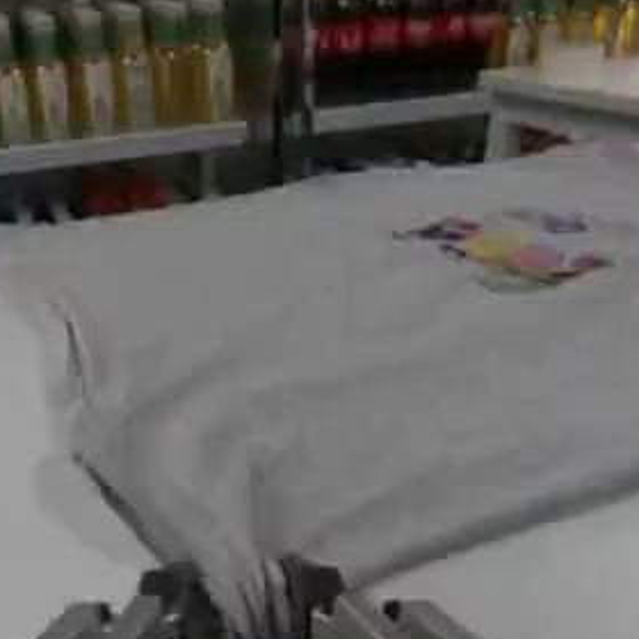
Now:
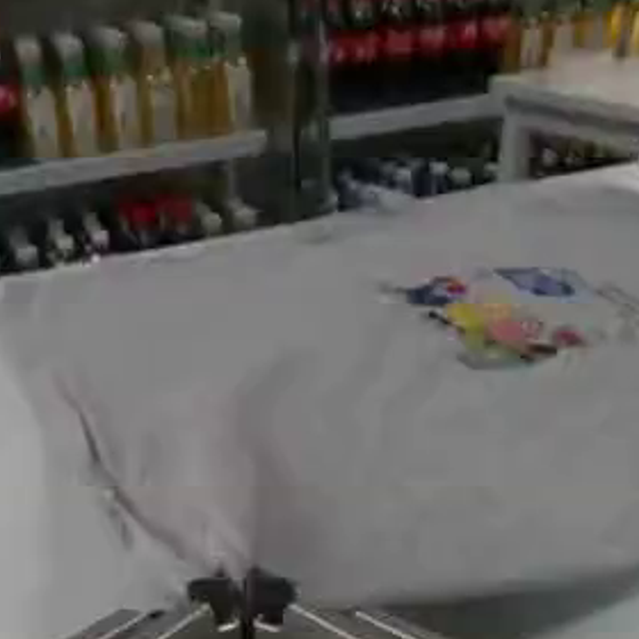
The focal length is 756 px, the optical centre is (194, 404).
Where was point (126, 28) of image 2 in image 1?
[102, 7]
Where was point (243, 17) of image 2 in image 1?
[225, 1]
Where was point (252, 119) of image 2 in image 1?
[232, 109]
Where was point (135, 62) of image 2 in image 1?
[111, 43]
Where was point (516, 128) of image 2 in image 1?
[504, 125]
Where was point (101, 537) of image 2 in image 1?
[62, 517]
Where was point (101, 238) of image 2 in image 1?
hidden
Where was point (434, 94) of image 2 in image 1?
[420, 90]
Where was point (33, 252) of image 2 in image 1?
out of view
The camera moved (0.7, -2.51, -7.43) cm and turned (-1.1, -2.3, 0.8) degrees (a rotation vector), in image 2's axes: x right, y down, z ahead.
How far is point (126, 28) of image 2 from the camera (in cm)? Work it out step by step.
In image 1: (102, 7)
Lens distortion: small
With the camera's turn undone = (102, 7) rotated by (1.1, 2.3, -0.8) degrees = (126, -9)
Parallax in y = -9 - 28 = -37 px
Pixels from centre = -9 - 404 = -413 px
Depth = (focal length * move down - pixels from centre * move ahead) / parallax = (756 * (-2.51) - (-413) * (-7.43)) / (-37) = (-1897.56 - 3068.59) / (-37) = -4966.15 / (-37) = 134.2 cm
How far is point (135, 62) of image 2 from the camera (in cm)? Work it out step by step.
In image 1: (111, 43)
Lens distortion: small
With the camera's turn undone = (111, 43) rotated by (1.1, 2.3, -0.8) degrees = (136, 27)
Parallax in y = 27 - 62 = -35 px
Pixels from centre = 27 - 404 = -377 px
Depth = (focal length * move down - pixels from centre * move ahead) / parallax = (756 * (-2.51) - (-377) * (-7.43)) / (-35) = (-1897.56 - 2801.11) / (-35) = -4698.67 / (-35) = 134.2 cm
